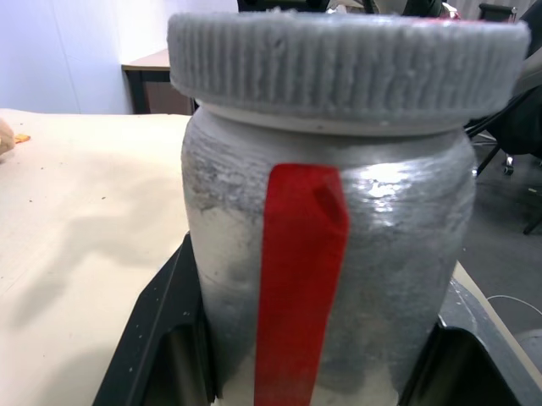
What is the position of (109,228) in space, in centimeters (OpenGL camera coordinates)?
(-16.7, -2.6, -34.6)

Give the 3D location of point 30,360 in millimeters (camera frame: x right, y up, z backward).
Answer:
(-159, -104, -218)

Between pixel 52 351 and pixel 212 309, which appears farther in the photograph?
pixel 52 351

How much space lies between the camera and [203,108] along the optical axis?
0.062m

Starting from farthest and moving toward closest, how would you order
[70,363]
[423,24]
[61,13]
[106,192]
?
[61,13] > [106,192] > [70,363] > [423,24]

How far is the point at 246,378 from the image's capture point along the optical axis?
0.061 m

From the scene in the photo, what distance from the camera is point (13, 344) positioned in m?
0.229

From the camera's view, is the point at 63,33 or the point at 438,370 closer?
the point at 438,370

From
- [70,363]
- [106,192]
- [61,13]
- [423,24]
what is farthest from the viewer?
[61,13]

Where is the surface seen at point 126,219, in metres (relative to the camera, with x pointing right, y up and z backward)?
(-0.156, -0.017, -0.361)

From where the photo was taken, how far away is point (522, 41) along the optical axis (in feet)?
0.168

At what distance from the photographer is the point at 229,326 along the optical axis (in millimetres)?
58

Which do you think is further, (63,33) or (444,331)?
(63,33)

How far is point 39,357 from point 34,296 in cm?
6.5

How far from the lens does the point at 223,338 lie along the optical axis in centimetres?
6.0

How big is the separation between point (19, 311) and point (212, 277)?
27.7 centimetres

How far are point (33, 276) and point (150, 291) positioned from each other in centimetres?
29.1

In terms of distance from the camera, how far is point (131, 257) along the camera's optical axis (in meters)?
0.307

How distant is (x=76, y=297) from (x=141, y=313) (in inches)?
9.86

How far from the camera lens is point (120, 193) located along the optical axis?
16.15 inches

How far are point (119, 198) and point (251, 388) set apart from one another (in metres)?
0.383

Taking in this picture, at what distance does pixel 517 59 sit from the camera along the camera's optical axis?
0.174 feet

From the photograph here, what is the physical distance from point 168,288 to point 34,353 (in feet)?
0.747
